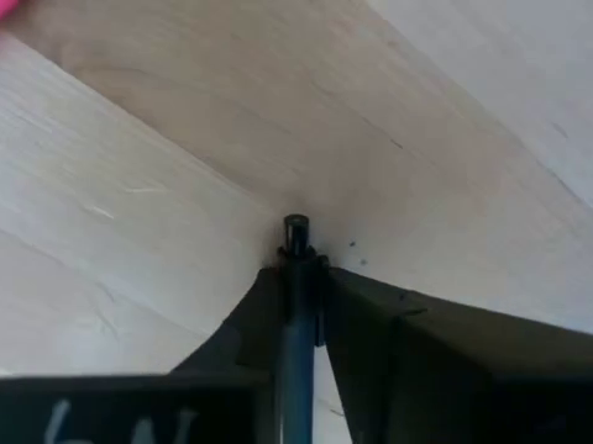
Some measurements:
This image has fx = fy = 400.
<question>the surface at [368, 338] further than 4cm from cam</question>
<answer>yes</answer>
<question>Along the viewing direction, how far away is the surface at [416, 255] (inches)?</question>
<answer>4.1in</answer>
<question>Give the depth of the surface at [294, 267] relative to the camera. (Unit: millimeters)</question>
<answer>98mm</answer>
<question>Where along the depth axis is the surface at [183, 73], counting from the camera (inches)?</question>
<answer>3.1in</answer>
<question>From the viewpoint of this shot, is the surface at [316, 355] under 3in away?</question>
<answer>no</answer>
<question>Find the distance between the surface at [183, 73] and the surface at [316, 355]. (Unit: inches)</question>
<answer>3.3in</answer>
